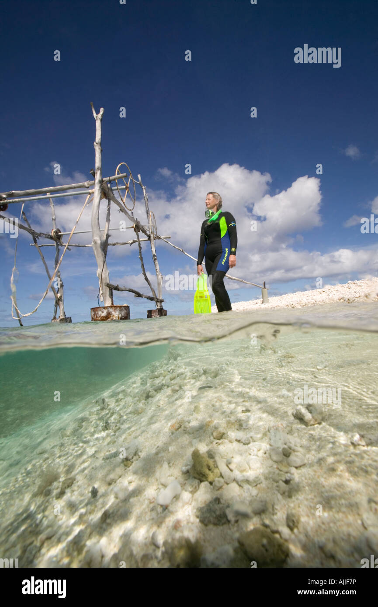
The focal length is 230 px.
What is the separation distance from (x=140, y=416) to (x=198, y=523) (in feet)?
8.05

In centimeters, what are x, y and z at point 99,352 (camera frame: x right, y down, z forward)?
(-409, 223, 1041)

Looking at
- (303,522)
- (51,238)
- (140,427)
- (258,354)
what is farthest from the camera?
(51,238)

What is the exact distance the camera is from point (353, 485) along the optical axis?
1.85m

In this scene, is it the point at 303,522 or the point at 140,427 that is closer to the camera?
the point at 303,522

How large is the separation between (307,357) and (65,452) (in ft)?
18.5

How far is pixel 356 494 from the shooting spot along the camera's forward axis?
178cm

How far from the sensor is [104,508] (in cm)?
225

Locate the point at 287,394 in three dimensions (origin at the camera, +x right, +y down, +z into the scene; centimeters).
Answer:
(153, 142, 355)

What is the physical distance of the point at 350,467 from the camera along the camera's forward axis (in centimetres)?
203

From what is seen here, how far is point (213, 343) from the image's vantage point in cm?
635

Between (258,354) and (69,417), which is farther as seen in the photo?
(258,354)

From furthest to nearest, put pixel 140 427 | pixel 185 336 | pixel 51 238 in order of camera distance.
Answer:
pixel 51 238, pixel 185 336, pixel 140 427

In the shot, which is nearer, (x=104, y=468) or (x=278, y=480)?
(x=278, y=480)

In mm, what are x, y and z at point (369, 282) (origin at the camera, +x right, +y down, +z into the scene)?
(12440, -1457, 15680)

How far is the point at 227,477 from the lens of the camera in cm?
218

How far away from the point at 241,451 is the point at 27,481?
3.12 metres

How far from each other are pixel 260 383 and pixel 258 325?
3.97ft

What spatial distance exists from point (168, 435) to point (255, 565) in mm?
1813

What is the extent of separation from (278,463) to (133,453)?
1793 millimetres

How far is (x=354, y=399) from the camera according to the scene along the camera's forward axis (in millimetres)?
3115

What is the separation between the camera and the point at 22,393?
11.5 m

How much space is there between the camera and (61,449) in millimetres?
3822
